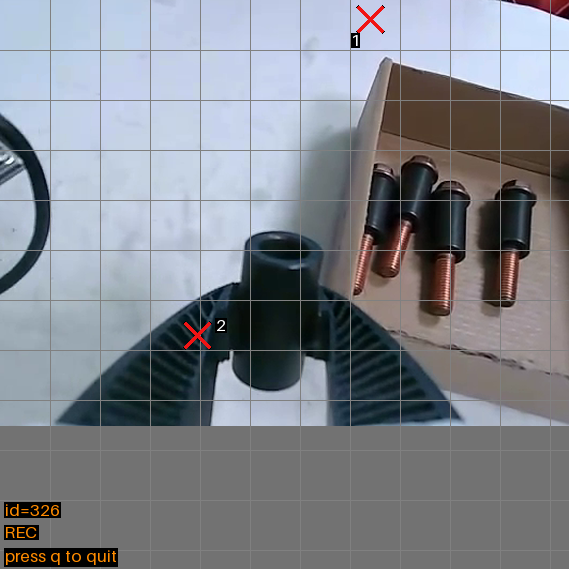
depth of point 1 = 14.2 inches
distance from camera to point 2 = 4.3 inches
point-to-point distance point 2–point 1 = 12.4 inches
